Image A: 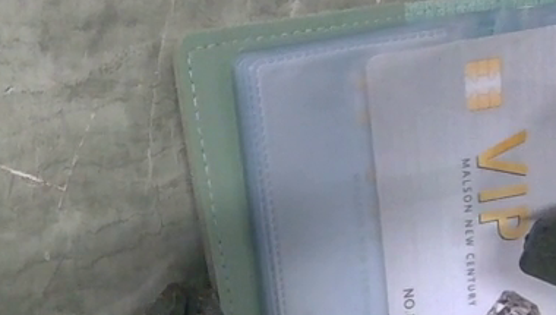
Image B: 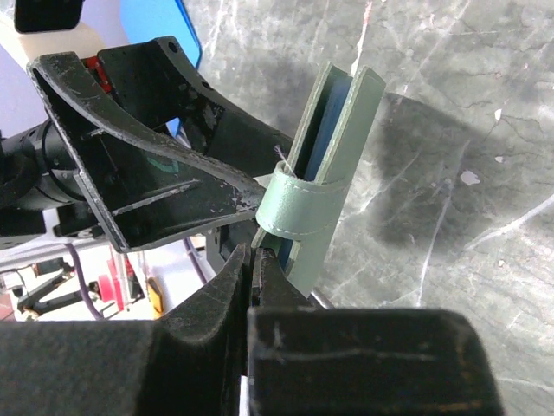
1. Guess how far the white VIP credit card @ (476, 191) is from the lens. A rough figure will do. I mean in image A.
roughly 158 millimeters
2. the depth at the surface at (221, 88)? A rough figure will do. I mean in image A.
roughly 145 millimeters
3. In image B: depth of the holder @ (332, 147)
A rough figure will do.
roughly 126 millimeters
